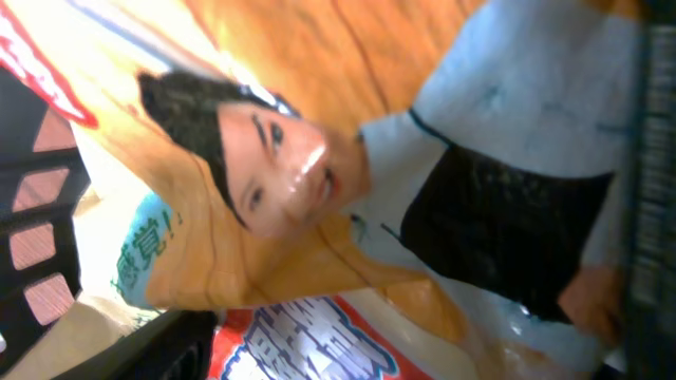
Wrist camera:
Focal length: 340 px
[request] What is the distance between the camera and the spot at pixel [26, 151], in cm? Digits only.
[reply] 9.6
[request] What is the distance between the camera and the spot at pixel [11, 234], in cm? Digits only.
[reply] 11.9
[request] What is the distance between the camera and the spot at pixel [34, 159], in cm? Digits only.
[reply] 10.1
[request] What is the distance between the camera and the spot at pixel [81, 178], in cm? Digits only.
[reply] 12.1
[request] What is the distance between the camera and the spot at pixel [25, 319], in cm? Digits only.
[reply] 12.9
[request] What is the distance between the camera and the spot at pixel [33, 129], in cm? Digits only.
[reply] 9.2
[request] Quick sanity check: the spot at pixel [69, 249] more than 18 centimeters out from the camera? (yes/no)
[reply] no
